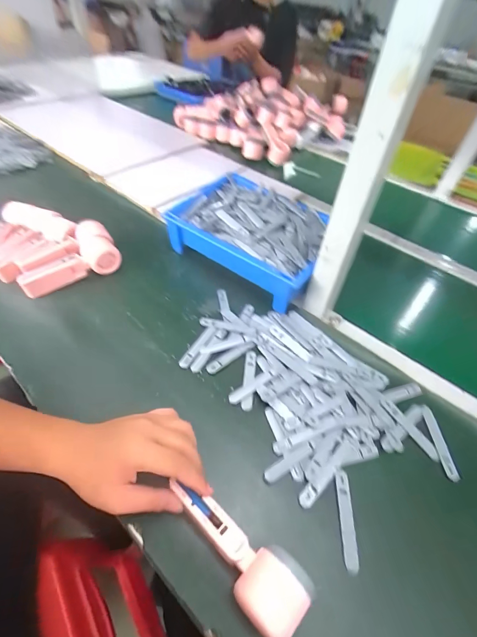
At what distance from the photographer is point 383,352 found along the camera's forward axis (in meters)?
0.512

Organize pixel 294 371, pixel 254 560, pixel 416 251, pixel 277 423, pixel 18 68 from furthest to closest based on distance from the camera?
pixel 18 68, pixel 416 251, pixel 294 371, pixel 277 423, pixel 254 560

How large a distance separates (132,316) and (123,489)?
29.5cm

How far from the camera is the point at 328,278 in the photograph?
50.6 cm

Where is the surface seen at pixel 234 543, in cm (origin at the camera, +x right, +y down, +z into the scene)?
(-0.3, 21.5, 29.5)

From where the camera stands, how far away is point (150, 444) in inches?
12.12

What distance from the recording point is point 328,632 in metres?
0.301

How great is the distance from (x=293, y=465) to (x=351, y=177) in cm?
36.4

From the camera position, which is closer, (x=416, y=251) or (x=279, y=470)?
(x=279, y=470)

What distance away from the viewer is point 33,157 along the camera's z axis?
2.849 feet

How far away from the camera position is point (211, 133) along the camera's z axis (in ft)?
3.566

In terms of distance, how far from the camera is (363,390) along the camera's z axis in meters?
0.450

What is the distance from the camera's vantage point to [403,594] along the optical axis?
0.320 meters

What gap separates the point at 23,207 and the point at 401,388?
778mm

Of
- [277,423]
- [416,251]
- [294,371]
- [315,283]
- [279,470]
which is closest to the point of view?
[279,470]

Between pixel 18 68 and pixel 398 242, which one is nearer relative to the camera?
pixel 398 242

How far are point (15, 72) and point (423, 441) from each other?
1.797 metres

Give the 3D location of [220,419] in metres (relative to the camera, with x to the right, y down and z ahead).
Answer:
(-0.024, 0.138, 0.418)

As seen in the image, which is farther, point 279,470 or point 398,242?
point 398,242

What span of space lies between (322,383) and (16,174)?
38.96 inches

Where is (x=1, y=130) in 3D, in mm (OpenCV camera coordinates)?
(-759, -601, 985)

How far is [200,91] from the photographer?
1.360 meters

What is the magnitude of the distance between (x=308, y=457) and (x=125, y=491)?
21.6 cm
